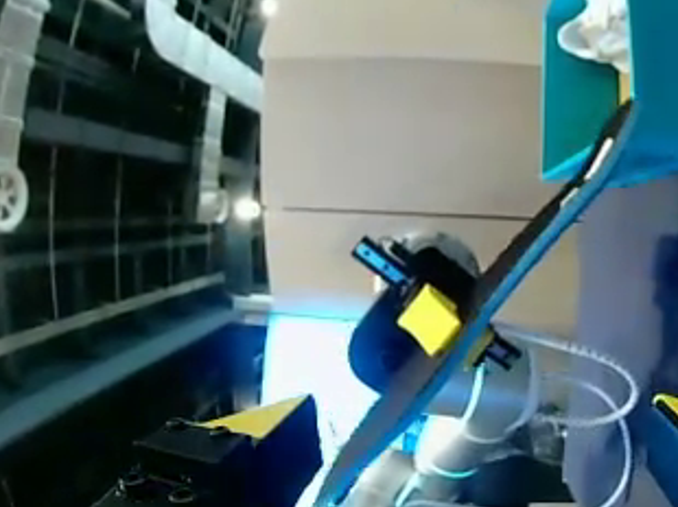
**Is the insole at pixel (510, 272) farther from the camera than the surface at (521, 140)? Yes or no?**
No

